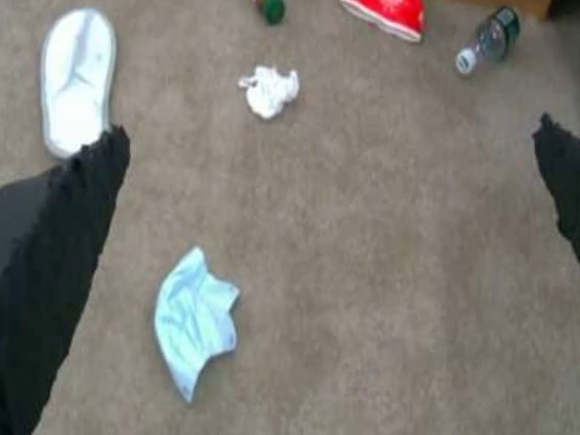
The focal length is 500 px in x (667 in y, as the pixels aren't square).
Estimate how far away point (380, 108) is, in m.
0.83
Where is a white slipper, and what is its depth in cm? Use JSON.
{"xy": [78, 77], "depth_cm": 74.6}
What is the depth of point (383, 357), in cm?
57.9
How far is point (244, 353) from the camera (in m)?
0.56
